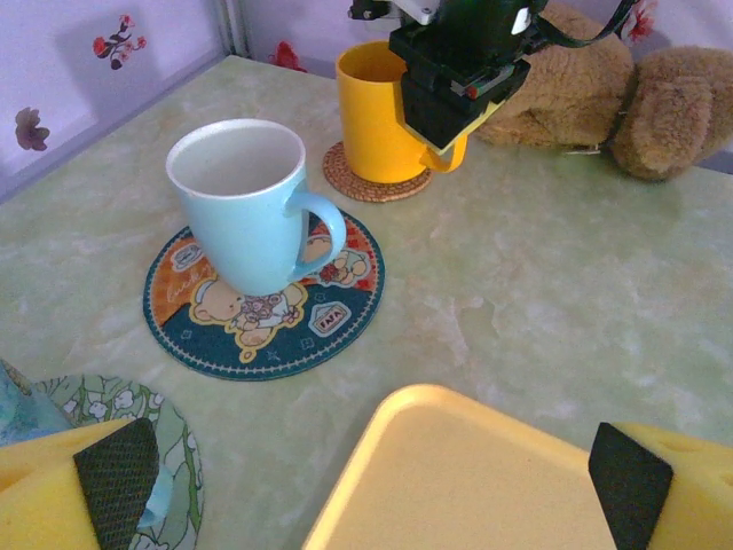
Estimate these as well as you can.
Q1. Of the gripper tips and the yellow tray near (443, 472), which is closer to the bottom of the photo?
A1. The yellow tray near (443, 472).

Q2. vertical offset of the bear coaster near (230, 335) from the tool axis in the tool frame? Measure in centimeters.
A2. Down: 11.6 centimetres.

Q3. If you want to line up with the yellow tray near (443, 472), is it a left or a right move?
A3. Right.

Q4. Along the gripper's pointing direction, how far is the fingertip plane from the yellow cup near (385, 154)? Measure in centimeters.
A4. 30.5 centimetres.

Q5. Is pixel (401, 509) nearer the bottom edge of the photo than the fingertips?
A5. Yes.

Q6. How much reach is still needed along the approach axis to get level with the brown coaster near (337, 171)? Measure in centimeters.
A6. 35.5 centimetres.

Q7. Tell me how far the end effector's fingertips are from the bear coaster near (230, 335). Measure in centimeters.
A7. 23.6 centimetres.

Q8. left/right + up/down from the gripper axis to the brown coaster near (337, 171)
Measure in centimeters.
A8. Left: 3.6 centimetres and down: 5.1 centimetres.

